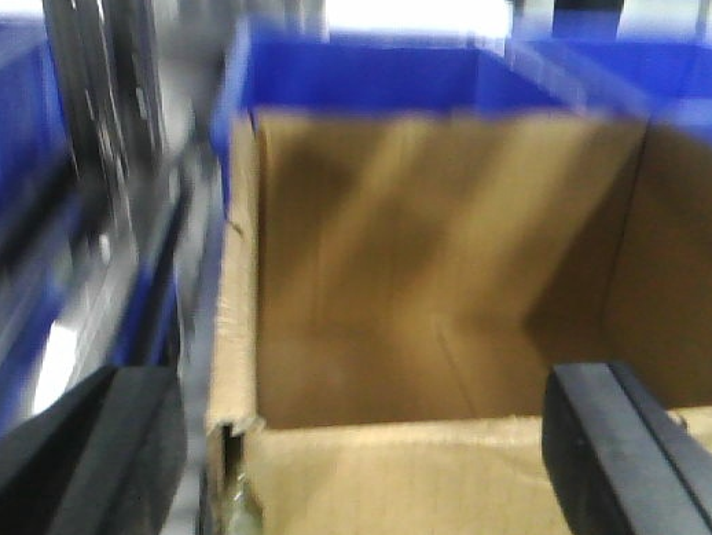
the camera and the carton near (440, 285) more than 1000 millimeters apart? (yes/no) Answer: no
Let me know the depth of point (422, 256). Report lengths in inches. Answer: 21.7 inches
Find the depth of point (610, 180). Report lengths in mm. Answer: 536 millimeters
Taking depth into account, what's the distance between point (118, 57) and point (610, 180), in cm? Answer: 63.4 centimeters
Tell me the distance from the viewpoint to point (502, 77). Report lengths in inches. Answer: 33.3 inches
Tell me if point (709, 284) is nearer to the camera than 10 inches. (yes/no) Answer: no
